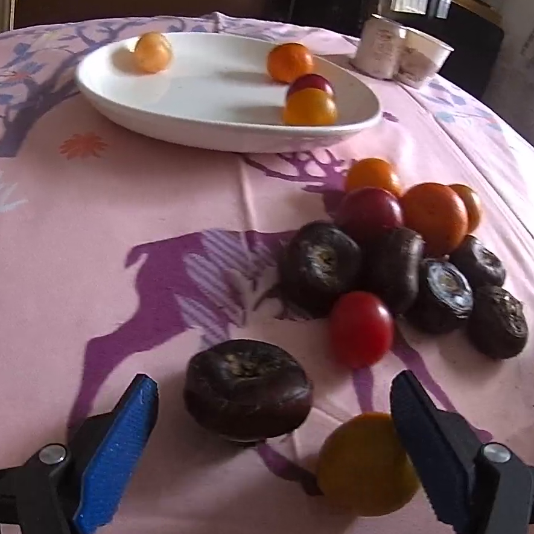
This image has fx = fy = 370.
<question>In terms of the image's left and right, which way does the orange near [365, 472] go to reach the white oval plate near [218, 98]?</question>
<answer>left</answer>
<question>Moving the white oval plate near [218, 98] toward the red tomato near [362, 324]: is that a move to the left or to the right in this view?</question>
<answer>right</answer>
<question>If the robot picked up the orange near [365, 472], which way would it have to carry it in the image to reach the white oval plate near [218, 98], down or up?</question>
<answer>up</answer>
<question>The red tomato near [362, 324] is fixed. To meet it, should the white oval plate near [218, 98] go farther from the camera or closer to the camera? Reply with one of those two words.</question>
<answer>closer</answer>
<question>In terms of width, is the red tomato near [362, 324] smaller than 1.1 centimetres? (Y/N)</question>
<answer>N</answer>
